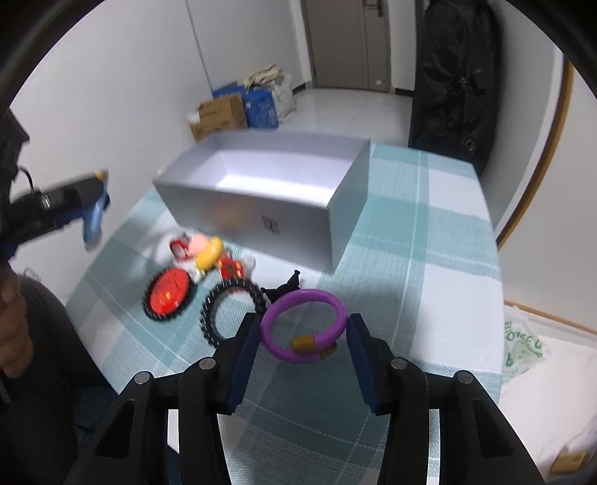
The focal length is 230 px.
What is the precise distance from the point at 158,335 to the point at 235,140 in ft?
0.688

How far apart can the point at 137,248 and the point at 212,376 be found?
0.747 feet

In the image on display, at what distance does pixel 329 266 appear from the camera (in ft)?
0.518

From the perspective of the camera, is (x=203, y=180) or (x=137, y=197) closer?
(x=203, y=180)

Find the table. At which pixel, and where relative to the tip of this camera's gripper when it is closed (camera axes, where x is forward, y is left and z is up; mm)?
[428, 262], offset (30, -95, 34)

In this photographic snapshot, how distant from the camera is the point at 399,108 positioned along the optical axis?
1476mm

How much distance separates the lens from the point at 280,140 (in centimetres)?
20.3

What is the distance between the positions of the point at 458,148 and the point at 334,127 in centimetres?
116.0

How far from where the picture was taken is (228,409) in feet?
0.185

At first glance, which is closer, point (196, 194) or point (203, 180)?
point (196, 194)

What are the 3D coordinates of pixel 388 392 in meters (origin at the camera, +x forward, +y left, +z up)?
(0.062, -0.027, -0.043)

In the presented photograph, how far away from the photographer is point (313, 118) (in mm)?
1397

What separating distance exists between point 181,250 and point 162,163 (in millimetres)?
1089

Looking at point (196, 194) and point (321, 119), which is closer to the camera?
point (196, 194)

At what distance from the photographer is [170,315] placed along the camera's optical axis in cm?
15.3

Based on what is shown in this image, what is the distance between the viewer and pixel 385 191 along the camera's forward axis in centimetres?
21.5

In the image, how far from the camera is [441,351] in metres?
0.118

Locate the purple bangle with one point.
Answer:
[303, 325]

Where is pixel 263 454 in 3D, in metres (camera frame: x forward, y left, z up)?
(0.096, 0.024, -0.113)
